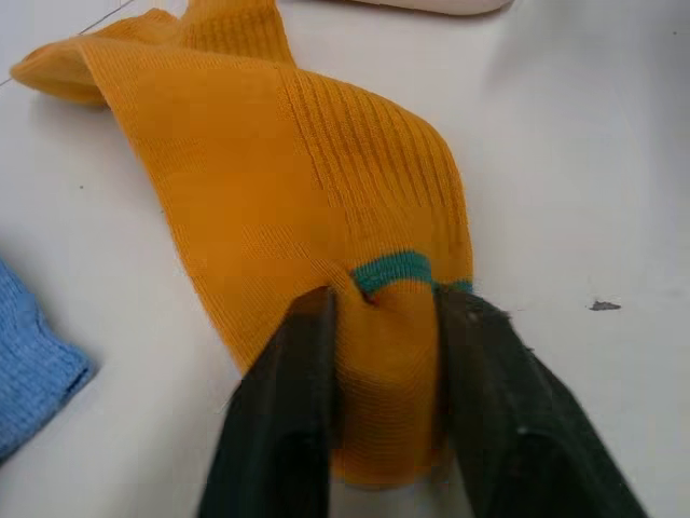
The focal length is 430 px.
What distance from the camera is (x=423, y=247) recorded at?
0.103 meters

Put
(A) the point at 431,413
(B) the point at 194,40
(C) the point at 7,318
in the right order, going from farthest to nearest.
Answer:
(B) the point at 194,40 > (C) the point at 7,318 > (A) the point at 431,413

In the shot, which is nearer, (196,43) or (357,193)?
(357,193)

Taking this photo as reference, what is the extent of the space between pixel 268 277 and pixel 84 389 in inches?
2.01

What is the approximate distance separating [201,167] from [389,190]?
0.174 feet

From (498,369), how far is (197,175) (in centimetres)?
9.3

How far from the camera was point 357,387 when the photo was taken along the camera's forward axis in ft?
0.247

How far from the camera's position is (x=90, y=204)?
134mm

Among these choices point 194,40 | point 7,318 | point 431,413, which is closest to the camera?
point 431,413

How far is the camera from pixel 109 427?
0.095m

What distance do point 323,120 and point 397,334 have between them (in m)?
0.062

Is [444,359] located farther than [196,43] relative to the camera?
No

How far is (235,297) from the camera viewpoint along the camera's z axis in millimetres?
103

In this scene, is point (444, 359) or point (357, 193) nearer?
point (444, 359)

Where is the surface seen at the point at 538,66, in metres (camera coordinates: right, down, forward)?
(0.077, -0.077, 0.168)

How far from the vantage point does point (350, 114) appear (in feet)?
0.370

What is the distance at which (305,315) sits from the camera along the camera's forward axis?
0.077 m

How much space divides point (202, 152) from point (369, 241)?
0.179 ft

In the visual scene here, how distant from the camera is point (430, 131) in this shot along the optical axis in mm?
113

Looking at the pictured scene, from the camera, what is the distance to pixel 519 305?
0.347 feet

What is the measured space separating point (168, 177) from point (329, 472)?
0.298 feet

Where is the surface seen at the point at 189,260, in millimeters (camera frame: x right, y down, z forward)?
(-42, 0, 113)

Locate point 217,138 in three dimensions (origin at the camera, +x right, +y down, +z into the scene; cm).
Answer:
(-3.6, -3.4, 11.9)
